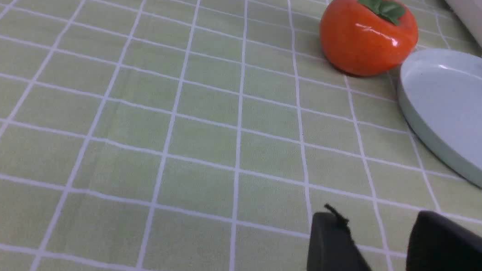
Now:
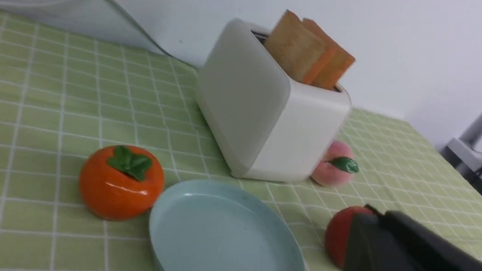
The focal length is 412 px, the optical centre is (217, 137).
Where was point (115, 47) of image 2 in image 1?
out of view
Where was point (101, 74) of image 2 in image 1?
out of view
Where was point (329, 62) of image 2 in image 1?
out of view
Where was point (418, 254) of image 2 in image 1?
on the gripper
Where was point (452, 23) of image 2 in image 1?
out of view
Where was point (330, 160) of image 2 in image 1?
out of view
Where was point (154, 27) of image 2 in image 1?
out of view
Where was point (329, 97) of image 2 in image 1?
out of view
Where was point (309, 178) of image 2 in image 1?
out of view
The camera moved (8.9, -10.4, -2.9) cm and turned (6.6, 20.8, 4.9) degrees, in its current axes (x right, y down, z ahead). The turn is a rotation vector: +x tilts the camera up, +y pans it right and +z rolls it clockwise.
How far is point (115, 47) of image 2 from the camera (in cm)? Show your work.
Match in image 1: out of view, so can't triangulate
Depth by eye: about 78.8 cm
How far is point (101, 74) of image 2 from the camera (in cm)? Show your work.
Match in image 1: out of view, so can't triangulate
Depth by eye: about 68.0 cm
